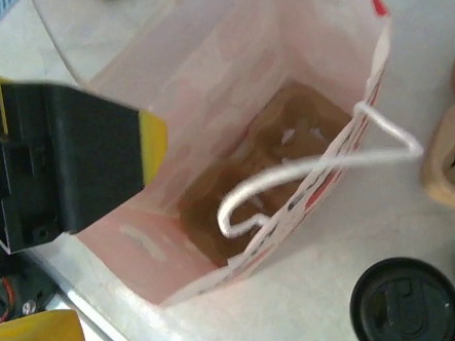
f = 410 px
### Which way, right or left, must a person slide the black lid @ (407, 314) in this image to put it in line with the gripper?
left

### Would a 8.1 cm advance of the gripper push its fingertips past the spot where they're even with the black lid?
no

